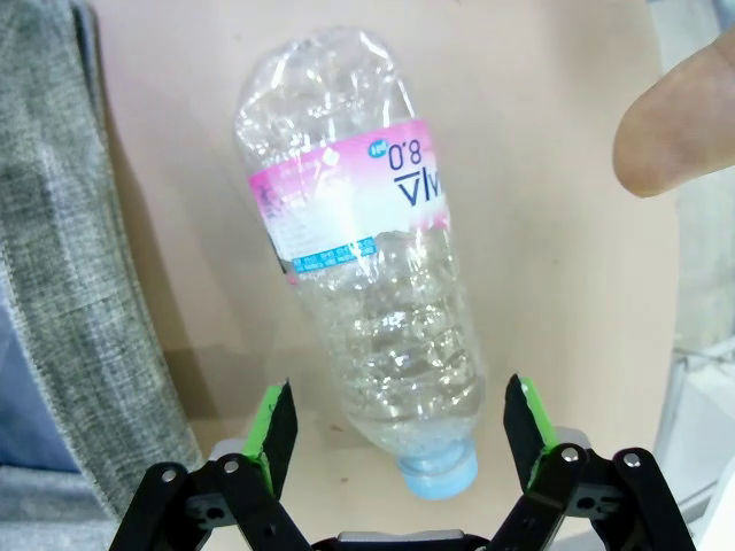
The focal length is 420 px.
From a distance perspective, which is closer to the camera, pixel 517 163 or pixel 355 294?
pixel 355 294

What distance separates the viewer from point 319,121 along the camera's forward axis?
10.7cm

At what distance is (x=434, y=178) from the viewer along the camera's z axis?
0.375 feet

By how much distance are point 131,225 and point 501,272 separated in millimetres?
152

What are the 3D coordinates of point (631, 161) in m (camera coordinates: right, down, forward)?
(0.112, -0.053, 0.145)

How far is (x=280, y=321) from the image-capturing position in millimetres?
167

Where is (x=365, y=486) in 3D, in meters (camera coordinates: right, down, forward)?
(0.002, 0.097, 0.191)

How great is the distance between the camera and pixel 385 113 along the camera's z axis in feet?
0.35

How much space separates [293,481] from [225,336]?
0.267ft

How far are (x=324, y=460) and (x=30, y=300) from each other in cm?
14.3

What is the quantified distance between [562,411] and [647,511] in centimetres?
11.5

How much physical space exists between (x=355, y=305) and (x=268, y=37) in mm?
105

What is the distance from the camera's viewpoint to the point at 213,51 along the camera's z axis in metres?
0.14

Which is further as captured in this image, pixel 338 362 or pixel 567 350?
pixel 567 350

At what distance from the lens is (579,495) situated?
86 mm

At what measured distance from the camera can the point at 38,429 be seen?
0.18m

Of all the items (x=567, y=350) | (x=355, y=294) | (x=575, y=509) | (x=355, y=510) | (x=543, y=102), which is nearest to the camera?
(x=575, y=509)

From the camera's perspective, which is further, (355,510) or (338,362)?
(355,510)

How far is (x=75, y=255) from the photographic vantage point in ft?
0.39

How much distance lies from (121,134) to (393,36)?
11.5 cm

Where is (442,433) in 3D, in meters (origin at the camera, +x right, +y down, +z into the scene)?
(0.028, 0.051, 0.139)

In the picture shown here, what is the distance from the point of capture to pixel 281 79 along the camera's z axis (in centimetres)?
10.6

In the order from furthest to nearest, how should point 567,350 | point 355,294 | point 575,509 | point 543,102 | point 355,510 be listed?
point 355,510 → point 567,350 → point 543,102 → point 355,294 → point 575,509
